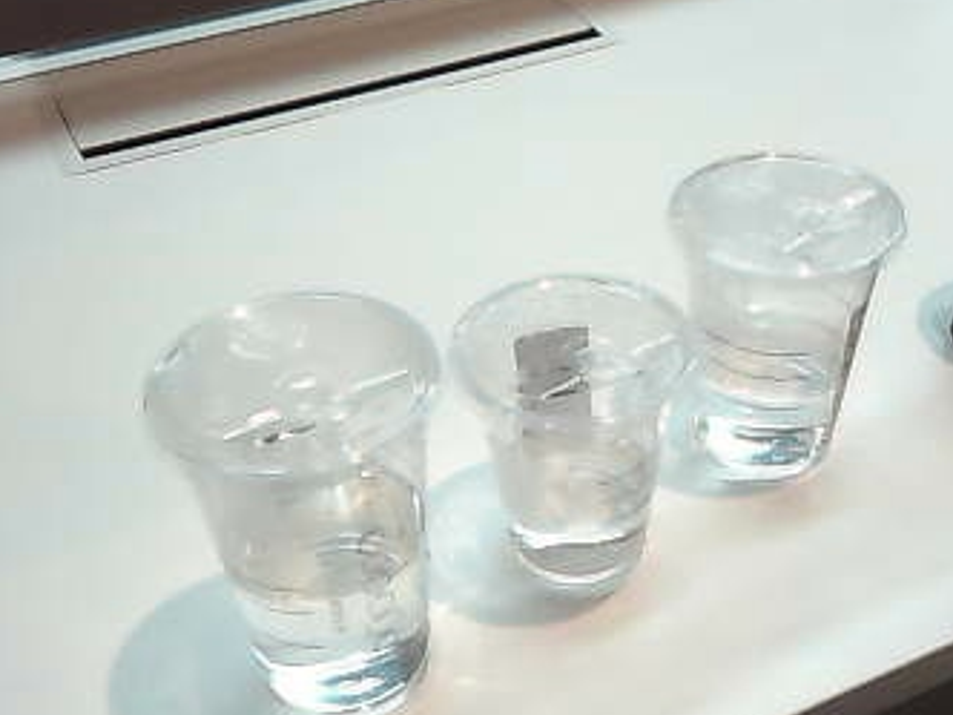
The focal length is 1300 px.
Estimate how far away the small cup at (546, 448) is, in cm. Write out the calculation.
Real size ≈ 11.8 cm
Edge pixels: (519, 559), (588, 277)
Size in pixels = √((588 - 519)² + (559 - 277)²) = 290 px
Depth = focal length × real size / size in pixels = 1300 × 11.8 / 290 = 52.9 cm
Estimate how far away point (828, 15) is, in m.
0.968
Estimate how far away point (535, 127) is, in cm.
85.0
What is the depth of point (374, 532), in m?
0.433
